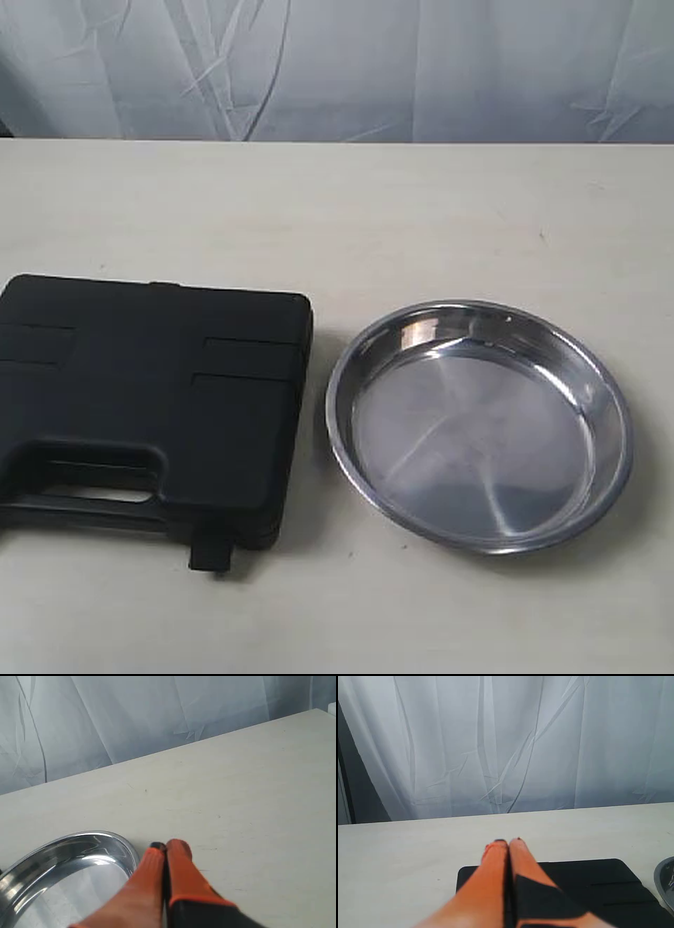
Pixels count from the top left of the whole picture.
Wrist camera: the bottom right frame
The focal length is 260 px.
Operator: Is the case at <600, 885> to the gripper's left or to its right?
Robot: right
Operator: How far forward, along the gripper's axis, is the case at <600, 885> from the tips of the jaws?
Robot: 214 mm
